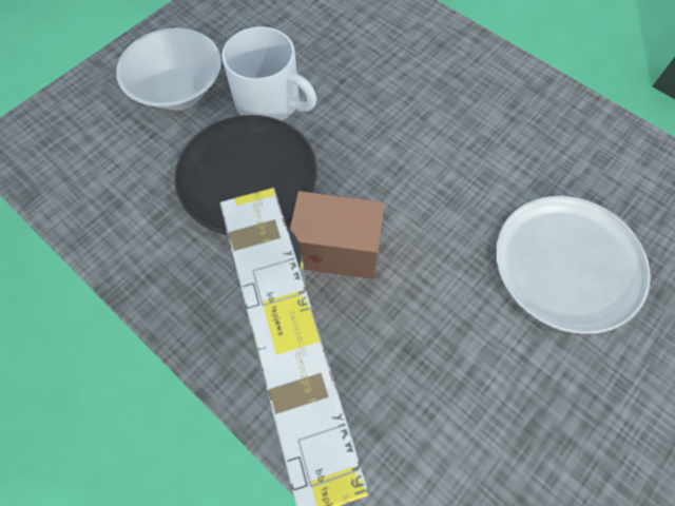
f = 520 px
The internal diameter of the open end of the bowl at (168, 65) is 0.10 m.
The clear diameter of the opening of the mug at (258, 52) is 0.07 m.
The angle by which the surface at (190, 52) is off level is 54 degrees.
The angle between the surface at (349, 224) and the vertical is 90 degrees.
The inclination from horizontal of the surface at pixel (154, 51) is 54 degrees.
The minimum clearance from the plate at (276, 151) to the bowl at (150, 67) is 0.03 m.
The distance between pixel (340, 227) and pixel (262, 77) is 0.25 m.
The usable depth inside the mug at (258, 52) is 0.07 m.
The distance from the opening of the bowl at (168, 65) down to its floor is 0.04 m.
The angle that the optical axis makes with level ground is 65 degrees.
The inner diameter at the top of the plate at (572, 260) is 0.14 m.
